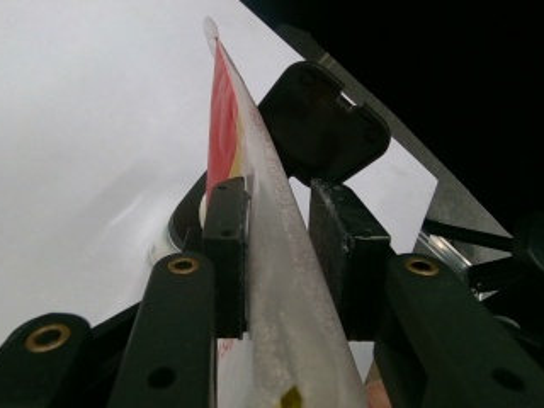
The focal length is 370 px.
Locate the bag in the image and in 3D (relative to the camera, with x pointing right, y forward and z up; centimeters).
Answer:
(281, 281), at (0.2, 7.9, -1.7)

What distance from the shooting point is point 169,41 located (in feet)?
1.176

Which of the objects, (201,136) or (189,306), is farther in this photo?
(201,136)

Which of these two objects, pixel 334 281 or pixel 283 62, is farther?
pixel 283 62

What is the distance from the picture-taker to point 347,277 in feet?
0.268

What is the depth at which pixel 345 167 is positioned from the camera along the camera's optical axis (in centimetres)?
23.3

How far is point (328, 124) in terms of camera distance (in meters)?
0.218

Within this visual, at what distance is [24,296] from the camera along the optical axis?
8.98 inches

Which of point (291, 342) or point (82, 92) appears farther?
point (82, 92)

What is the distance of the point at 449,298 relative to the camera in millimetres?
68

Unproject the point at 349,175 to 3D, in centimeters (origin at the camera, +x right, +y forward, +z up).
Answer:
(4.8, 23.8, 1.8)

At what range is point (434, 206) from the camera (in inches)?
58.74

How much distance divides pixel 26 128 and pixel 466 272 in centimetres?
150.2

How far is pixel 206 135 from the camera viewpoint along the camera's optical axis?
1.117 feet

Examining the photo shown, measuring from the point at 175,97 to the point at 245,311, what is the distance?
0.980 feet

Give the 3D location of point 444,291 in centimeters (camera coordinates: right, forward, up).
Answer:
(3.1, 7.0, -1.6)

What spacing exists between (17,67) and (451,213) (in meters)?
1.553

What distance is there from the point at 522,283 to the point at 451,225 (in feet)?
3.568
